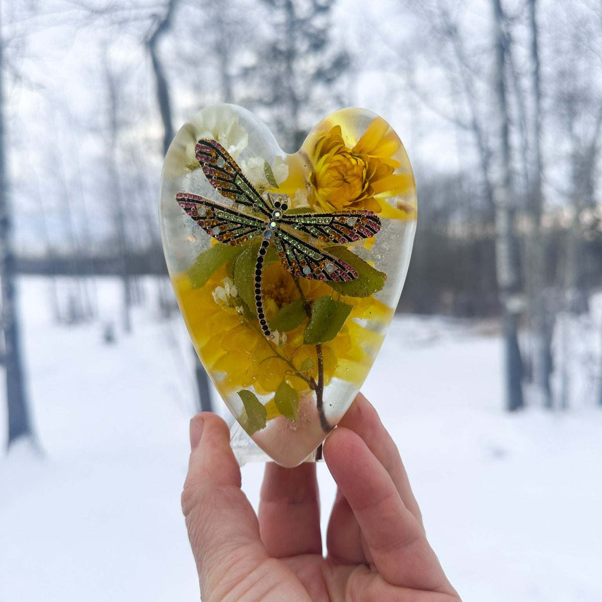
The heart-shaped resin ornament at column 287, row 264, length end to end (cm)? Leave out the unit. 11.5
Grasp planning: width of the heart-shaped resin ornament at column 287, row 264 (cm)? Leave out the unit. 7.7
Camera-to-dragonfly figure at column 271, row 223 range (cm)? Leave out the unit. 21.4
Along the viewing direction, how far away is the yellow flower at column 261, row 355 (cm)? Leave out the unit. 22.2
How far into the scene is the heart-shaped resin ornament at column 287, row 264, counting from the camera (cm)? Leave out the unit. 21.5
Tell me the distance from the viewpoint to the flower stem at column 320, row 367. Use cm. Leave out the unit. 22.2
